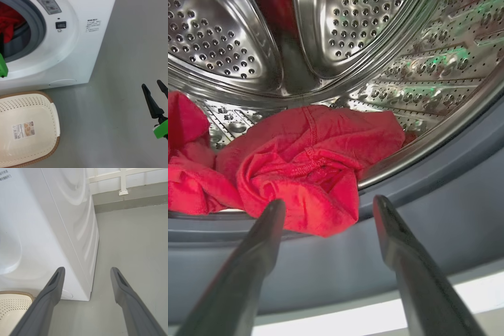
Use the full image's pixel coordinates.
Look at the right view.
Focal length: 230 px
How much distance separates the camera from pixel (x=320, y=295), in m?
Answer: 0.153 meters
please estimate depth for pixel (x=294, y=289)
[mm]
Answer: 157 millimeters
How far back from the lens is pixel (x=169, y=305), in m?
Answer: 0.136 meters
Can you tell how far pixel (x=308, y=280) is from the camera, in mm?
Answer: 160 millimeters
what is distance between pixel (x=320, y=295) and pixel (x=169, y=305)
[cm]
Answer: 9.2 centimeters
